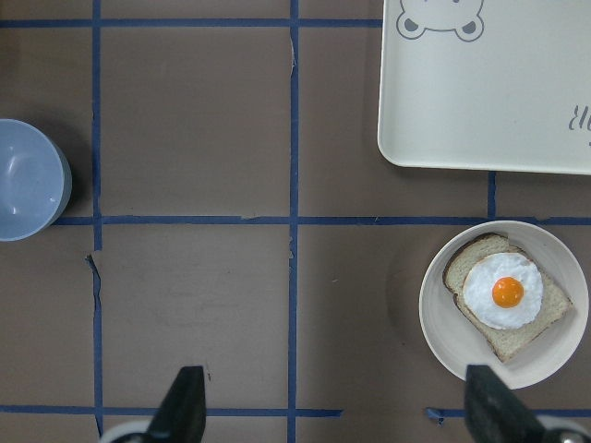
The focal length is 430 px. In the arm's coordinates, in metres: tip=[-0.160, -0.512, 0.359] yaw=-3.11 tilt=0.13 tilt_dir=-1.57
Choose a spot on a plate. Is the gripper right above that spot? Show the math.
Plate: pixel (456, 343)
Where the gripper would land: (310, 274)
Offset right in the image ~ 0.175 m
Offset up in the image ~ -0.088 m
Image right, in the arm's axes = (cos(yaw), sin(yaw)) = (cos(-3.11), sin(-3.11)) = (-1.000, -0.032)
Image up, in the arm's axes = (-sin(yaw), cos(yaw)) = (0.032, -1.000)
Move = offset right * image right + offset up * image up = 0.175 * (-1.000, -0.032) + (-0.088) * (0.032, -1.000) = (-0.178, 0.082) m
Target = tip + move = (-0.160, -0.512) + (-0.178, 0.082) = (-0.338, -0.430) m
Distance to move = sqrt((-0.178)**2 + 0.082**2) = 0.196 m
Lined up (within 0.02 m)? 0.196 >= 0.02, so no
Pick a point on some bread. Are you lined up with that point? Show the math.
Bread: pixel (505, 341)
Where the gripper would land: (310, 274)
Offset right in the image ~ 0.229 m
Offset up in the image ~ -0.084 m
Image right, in the arm's axes = (cos(yaw), sin(yaw)) = (cos(-3.11), sin(-3.11)) = (-1.000, -0.032)
Image up, in the arm's axes = (-sin(yaw), cos(yaw)) = (0.032, -1.000)
Move = offset right * image right + offset up * image up = 0.229 * (-1.000, -0.032) + (-0.084) * (0.032, -1.000) = (-0.232, 0.077) m
Target = tip + move = (-0.160, -0.512) + (-0.232, 0.077) = (-0.392, -0.435) m
Distance to move = sqrt((-0.232)**2 + 0.077**2) = 0.244 m
Lined up (within 0.02 m)? 0.244 >= 0.02, so no
